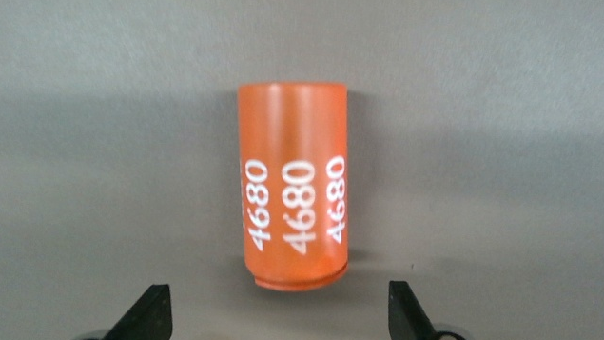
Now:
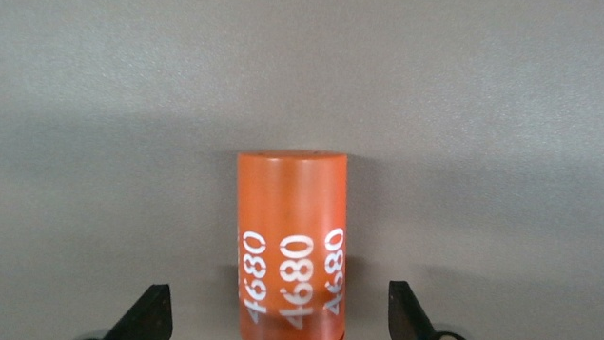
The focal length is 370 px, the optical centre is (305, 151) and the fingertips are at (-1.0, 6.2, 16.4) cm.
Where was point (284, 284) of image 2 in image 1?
[286, 210]
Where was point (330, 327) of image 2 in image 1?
[334, 252]
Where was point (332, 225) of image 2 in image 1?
[333, 152]
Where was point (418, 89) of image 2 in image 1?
[419, 22]
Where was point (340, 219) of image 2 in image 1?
[341, 147]
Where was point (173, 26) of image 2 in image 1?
out of view
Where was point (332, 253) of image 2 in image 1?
[334, 181]
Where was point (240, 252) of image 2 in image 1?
[243, 184]
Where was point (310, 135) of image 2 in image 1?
[310, 72]
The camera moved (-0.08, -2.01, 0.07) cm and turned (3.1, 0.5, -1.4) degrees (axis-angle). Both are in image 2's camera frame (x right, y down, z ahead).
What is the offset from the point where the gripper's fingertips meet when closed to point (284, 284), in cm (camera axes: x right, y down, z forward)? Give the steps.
Match in image 1: (286, 210)
Lens distortion: small
Corrected for the turn = (286, 210) rotated by (-3.1, -0.5, 1.4) degrees = (281, 230)
Disparity in y = 230 - 284 = -54 px
Pixels from centre = 230 - 151 = 79 px
Depth = (focal length * move down - pixels from centre * move ahead) / disparity = (370 * (-2.01) - 79 * 0.07) / (-54) = (-743.7 - 5.53) / (-54) = -749.23 / (-54) = 13.9 cm
Right of the camera = (x - centre x) * depth / focal length = (284 - 305) * 13.9 / 370 = -0.8 cm
Down from the camera = (y - centre y) * depth / focal length = (284 - 151) * 13.9 / 370 = 5.0 cm
Offset = (right, down, depth) - fingertips = (-0.8, 5.0, 13.9) - (-1.0, 6.2, 16.4) = (0.2, -1.2, -2.5) cm
Between the fingers? maybe
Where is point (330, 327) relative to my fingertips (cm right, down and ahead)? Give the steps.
Match in image 1: (334, 252)
Lens distortion: small
Corrected for the turn = (334, 252) rotated by (-3.1, -0.5, 1.4) degrees = (328, 274)
Disparity in y = 274 - 327 = -53 px
Pixels from centre = 274 - 151 = 123 px
Depth = (focal length * move down - pixels from centre * move ahead) / disparity = (370 * (-2.01) - 123 * 0.07) / (-53) = (-743.7 - 8.61) / (-53) = -752.31 / (-53) = 14.2 cm
Right of the camera = (x - centre x) * depth / focal length = (330 - 305) * 14.2 / 370 = 1.0 cm
Down from the camera = (y - centre y) * depth / focal length = (327 - 151) * 14.2 / 370 = 6.8 cm
Offset = (right, down, depth) - fingertips = (1.0, 6.8, 14.2) - (-1.0, 6.2, 16.4) = (2.0, 0.6, -2.2) cm
Between the fingers? yes
